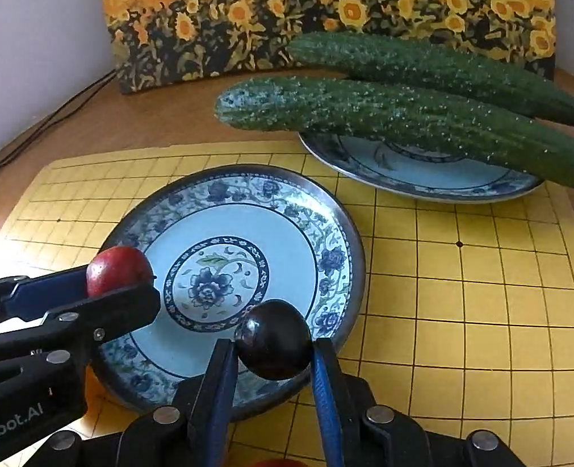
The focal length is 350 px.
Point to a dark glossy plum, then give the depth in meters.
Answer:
(275, 339), 0.109 meters

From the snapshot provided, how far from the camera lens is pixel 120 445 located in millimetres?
60

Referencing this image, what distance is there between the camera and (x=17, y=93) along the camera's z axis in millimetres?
373

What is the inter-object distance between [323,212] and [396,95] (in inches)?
2.90

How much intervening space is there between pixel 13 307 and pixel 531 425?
9.13 inches

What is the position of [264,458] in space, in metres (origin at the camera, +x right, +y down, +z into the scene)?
(-0.009, 0.091, 0.121)

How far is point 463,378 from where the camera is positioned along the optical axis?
12.8 centimetres

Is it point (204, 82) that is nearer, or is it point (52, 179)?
point (52, 179)

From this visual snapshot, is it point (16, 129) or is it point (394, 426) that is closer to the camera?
point (394, 426)

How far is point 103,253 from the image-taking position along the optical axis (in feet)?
0.48

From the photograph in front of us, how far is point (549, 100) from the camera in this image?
0.18 metres

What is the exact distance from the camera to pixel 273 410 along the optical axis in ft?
0.44

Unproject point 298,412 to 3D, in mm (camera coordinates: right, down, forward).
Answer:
(5, 74, 132)

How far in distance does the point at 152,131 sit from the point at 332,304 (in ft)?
0.80

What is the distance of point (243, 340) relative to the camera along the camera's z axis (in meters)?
0.11

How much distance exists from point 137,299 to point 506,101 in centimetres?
25.2

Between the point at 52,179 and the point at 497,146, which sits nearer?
the point at 497,146

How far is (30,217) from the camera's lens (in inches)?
10.03
